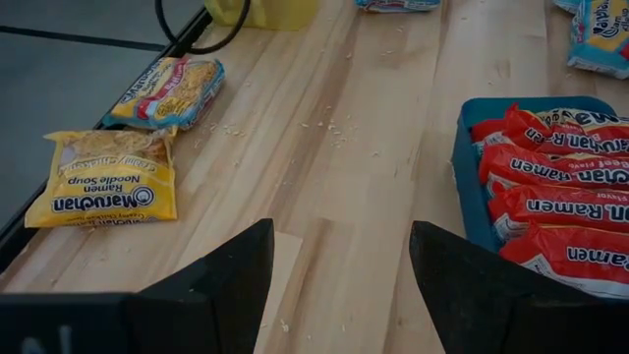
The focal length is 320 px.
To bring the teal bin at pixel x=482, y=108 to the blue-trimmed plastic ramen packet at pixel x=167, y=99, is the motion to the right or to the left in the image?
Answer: left
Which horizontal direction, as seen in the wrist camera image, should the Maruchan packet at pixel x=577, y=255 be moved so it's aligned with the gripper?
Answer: left
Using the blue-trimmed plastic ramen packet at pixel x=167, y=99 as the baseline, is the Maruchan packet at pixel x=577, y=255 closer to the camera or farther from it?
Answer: closer
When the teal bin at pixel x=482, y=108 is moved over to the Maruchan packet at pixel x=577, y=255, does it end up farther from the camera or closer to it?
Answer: closer
